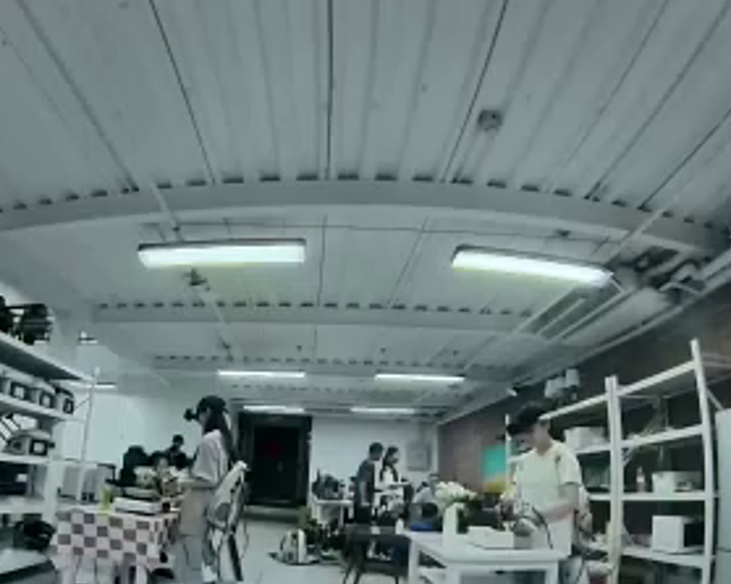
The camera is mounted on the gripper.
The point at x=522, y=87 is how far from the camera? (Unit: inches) 84.1 in
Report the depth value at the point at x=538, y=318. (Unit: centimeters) 444.7 cm
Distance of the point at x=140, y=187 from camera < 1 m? no
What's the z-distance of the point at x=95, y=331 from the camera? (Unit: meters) 4.066 m
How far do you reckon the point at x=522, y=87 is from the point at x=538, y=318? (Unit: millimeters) 2819 mm
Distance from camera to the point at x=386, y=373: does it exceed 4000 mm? yes
